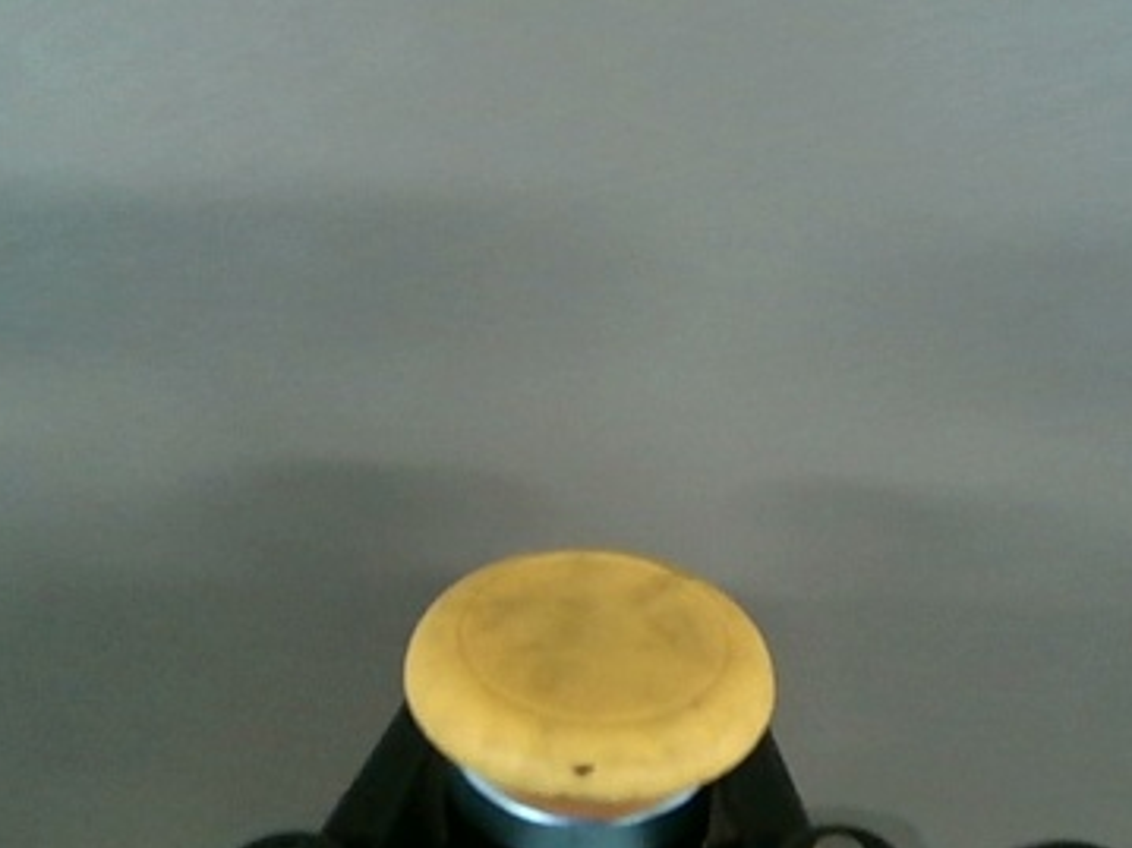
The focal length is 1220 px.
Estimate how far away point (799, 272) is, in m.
0.22
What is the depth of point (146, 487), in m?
0.22
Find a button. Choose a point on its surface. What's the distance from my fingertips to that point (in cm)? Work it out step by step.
Where the fingertips would meet: at (582, 748), depth ≈ 16.4 cm
Button: at (591, 685), depth ≈ 11.9 cm
Forward = object depth − fingertip depth = 11.9 − 16.4 = -4.5 cm
Right of the fingertips ≈ 0.4 cm
Down from the fingertips ≈ -2.2 cm
Straight-line distance = √(forward² + right² + down²) = √((-4.5)² + 0.4² + (-2.2)²) = 5.0 cm
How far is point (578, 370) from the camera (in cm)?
22.0
